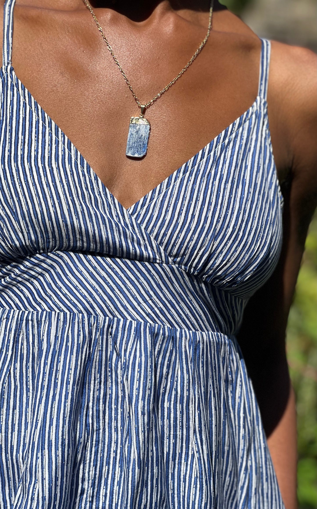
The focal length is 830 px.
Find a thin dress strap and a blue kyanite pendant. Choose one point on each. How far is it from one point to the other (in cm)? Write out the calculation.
Thin dress strap: pixel (264, 68), depth ≈ 87.9 cm
Blue kyanite pendant: pixel (138, 136), depth ≈ 81.7 cm
Difference in the image plane ≈ 15.5 cm
Depth difference = 87.9 - 81.7 = 6.2 cm
Total distance = √(difference in the image plane² + depth difference²) = √(15.5² + 6.2²) = 16.7 cm
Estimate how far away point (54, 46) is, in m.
0.822
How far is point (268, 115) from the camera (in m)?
0.872
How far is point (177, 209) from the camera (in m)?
0.801
